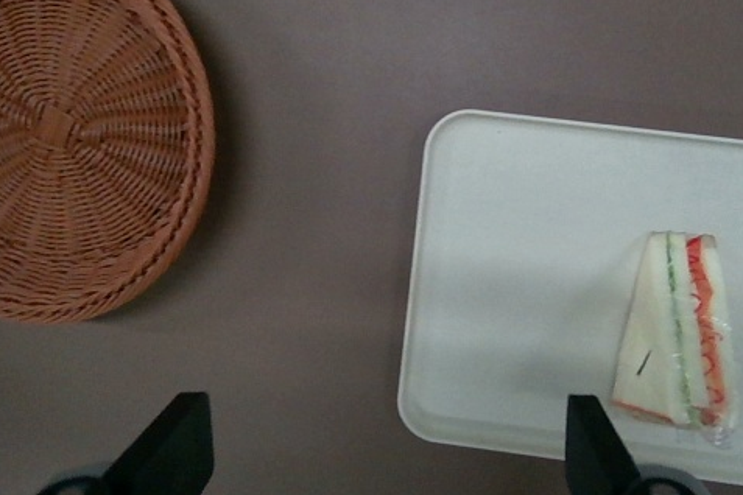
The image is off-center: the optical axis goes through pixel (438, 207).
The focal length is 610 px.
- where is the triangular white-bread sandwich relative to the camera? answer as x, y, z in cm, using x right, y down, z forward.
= [15.1, 10.9, 38.4]
